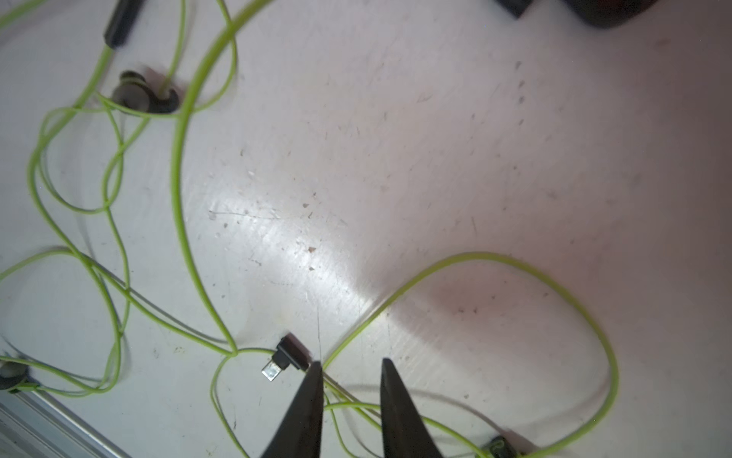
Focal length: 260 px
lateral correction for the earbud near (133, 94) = left
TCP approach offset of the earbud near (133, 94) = 0.061 m
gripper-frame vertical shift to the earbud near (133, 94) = up 0.087 m
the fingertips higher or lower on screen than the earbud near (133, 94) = lower
